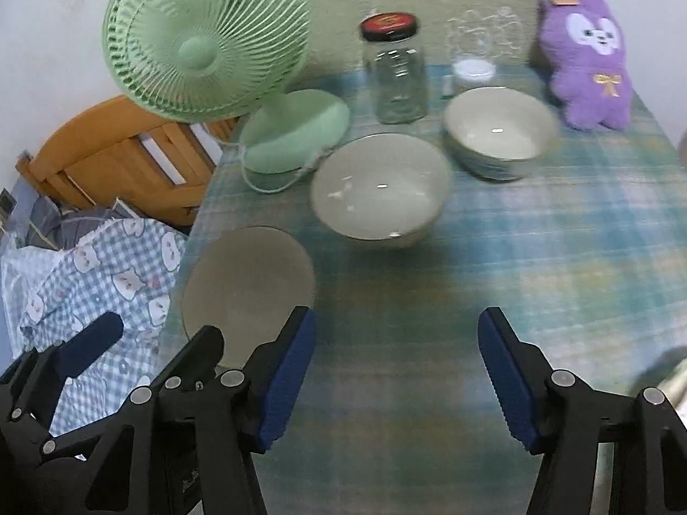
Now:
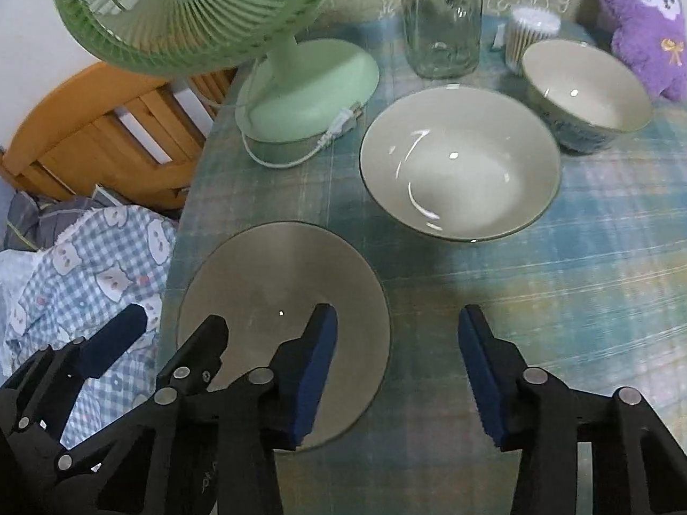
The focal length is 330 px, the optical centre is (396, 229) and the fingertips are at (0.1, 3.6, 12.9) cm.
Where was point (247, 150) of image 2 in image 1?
[245, 178]
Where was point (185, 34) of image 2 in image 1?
[199, 97]
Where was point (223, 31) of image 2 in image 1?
[225, 96]
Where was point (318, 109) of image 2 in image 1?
[299, 148]
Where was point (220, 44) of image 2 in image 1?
[224, 104]
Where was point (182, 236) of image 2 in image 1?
[191, 242]
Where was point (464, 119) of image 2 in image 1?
[391, 160]
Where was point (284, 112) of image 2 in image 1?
[274, 150]
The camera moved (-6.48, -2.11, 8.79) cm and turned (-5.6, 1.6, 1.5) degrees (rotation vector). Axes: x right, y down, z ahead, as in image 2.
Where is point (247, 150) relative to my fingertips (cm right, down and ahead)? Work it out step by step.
Match in image 1: (245, 178)
Lens distortion: too large to triangulate
Depth ≈ 29.9 cm
Right of the camera ≈ -14.9 cm
Down from the camera ≈ -7.9 cm
From the fingertips = (right, down, depth) - fingertips = (-14.9, -7.9, 29.9) - (0.1, 3.6, 12.9) = (-15.0, -11.5, 17.0) cm
Would closing now pinch that exact spot? no
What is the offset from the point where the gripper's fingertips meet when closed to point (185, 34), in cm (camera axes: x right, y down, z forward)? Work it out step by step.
Match in image 1: (199, 97)
Lens distortion: too large to triangulate
Depth ≈ 15.0 cm
Right of the camera ≈ -13.5 cm
Down from the camera ≈ -12.5 cm
From the fingertips = (right, down, depth) - fingertips = (-13.5, -12.5, 15.0) - (0.1, 3.6, 12.9) = (-13.6, -16.1, 2.1) cm
Would closing now pinch that exact spot? no
